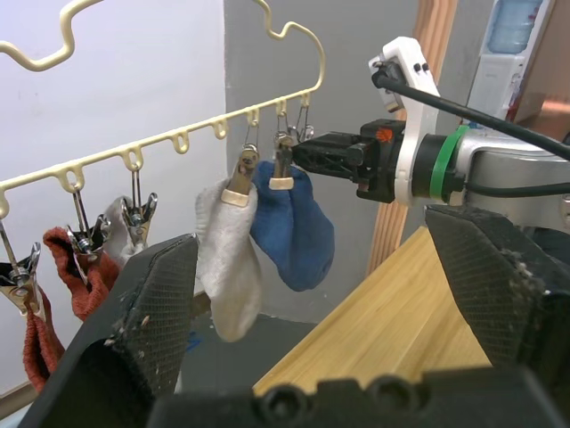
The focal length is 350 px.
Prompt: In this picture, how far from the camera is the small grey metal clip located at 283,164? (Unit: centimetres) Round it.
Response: 27 cm

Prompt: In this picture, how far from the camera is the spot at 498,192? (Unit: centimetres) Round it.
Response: 21 cm

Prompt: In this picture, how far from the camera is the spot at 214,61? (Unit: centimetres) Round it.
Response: 105 cm

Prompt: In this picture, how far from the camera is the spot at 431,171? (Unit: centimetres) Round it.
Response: 23 cm

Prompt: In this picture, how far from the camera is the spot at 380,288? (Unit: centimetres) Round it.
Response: 46 cm

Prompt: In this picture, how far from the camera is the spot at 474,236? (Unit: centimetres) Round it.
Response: 8 cm

